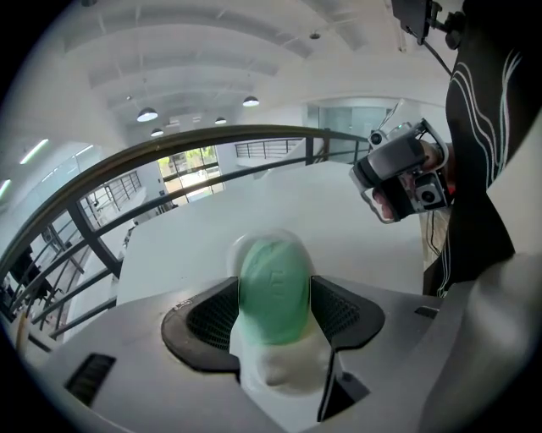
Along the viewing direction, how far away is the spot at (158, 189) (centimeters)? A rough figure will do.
538 cm

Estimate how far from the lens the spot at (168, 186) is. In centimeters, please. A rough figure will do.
593 cm

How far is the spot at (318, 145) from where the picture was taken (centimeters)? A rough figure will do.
375 cm

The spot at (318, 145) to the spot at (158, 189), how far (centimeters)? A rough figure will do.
778 cm

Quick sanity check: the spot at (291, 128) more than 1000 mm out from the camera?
no

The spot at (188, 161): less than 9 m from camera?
yes

